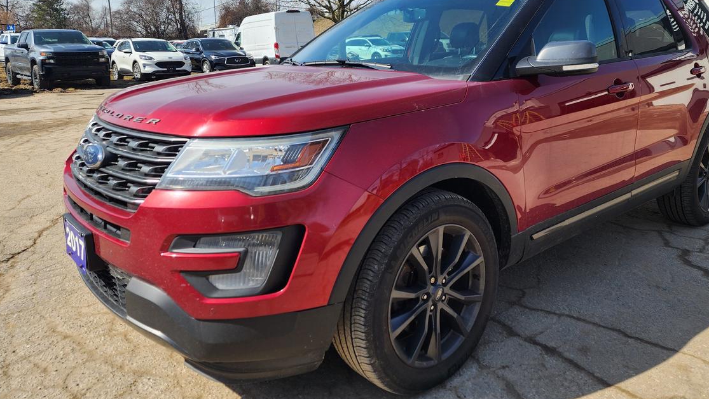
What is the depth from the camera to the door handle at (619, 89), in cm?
278.8
